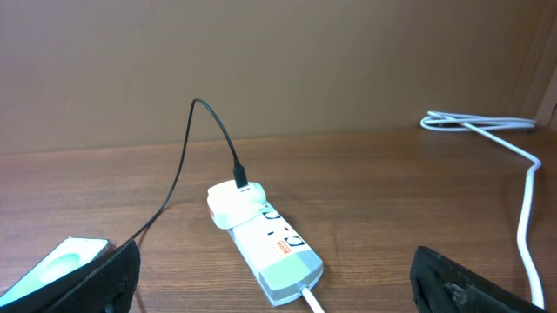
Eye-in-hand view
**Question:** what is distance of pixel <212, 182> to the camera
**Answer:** 47.8 cm

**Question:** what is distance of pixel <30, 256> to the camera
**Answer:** 35.3 cm

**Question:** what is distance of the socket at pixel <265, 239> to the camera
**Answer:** 31.5 cm

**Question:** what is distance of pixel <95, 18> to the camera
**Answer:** 51.6 cm

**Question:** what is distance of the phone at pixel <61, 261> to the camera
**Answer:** 33.2 cm

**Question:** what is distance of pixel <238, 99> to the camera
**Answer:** 59.4 cm

